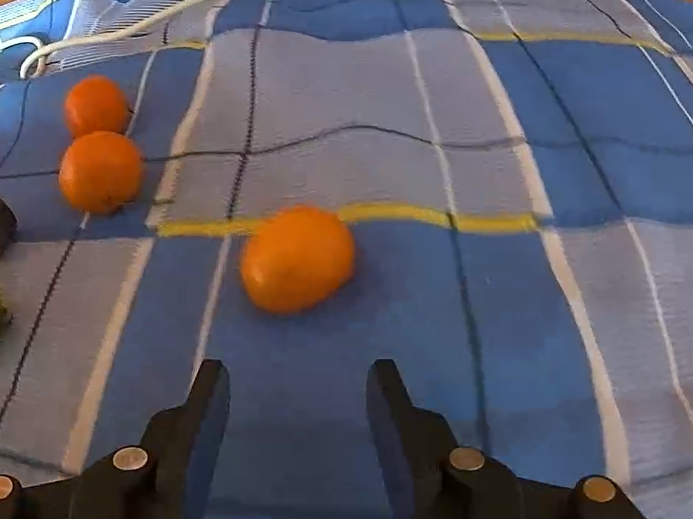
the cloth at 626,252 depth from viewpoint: 15 cm
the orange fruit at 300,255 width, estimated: 4 cm
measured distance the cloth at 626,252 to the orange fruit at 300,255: 13 cm
